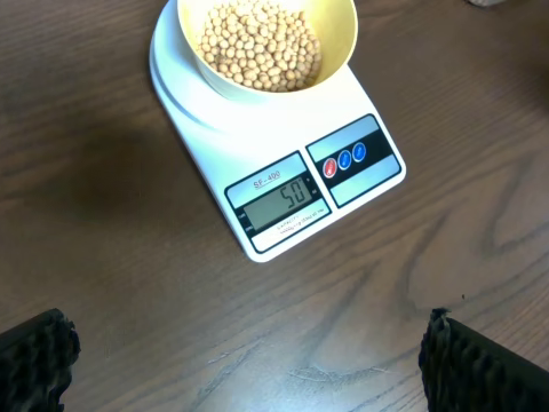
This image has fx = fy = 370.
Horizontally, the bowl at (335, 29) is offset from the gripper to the right.
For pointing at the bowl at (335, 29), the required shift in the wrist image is up.
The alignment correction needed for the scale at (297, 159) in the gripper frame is 3.4 cm right and 2.2 cm down.
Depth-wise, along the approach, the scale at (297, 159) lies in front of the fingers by 20.2 cm.
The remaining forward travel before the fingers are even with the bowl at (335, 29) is 22.5 cm.
